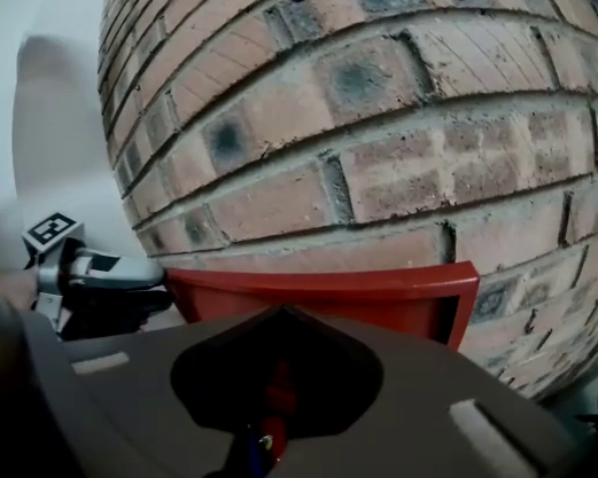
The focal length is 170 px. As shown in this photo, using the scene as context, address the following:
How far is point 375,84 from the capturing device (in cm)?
7.2

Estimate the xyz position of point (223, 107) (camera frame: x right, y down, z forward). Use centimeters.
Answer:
(-5.7, -10.1, 10.3)

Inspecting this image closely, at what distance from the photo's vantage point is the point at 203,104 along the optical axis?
10.5 cm

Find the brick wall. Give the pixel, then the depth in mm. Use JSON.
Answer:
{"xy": [379, 102], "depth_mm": 77}

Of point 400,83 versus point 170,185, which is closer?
point 400,83

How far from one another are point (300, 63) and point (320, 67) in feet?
0.045

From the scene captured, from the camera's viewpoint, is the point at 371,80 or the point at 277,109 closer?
the point at 371,80

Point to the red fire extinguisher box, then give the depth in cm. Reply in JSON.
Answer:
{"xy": [320, 290], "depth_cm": 10.5}

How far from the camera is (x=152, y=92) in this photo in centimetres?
11.0

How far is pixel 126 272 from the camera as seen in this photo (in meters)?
0.126

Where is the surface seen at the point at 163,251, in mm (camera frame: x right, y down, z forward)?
(-209, 24, 226)

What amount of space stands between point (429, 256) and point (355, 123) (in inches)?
4.00

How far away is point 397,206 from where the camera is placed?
0.101 m

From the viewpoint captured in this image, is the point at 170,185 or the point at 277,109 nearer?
the point at 277,109

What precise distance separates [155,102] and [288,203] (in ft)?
0.616

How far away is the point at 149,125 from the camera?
0.429 ft

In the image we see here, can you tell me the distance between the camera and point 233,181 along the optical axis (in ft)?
0.426

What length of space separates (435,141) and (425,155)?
0.034 feet

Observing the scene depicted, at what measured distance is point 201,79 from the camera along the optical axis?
9.5 cm
